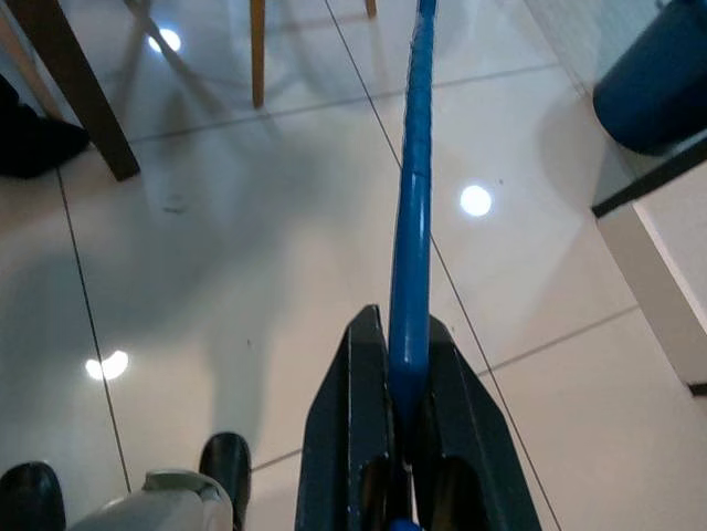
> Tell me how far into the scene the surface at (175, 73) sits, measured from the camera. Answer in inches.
about 33.3 in
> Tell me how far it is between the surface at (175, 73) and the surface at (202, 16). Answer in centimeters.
about 15.2 cm
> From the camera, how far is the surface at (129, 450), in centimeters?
about 62.0 cm
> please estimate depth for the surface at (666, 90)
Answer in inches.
about 35.8 in
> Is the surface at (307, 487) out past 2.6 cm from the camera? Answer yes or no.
yes
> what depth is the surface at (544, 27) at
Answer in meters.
about 1.088 m
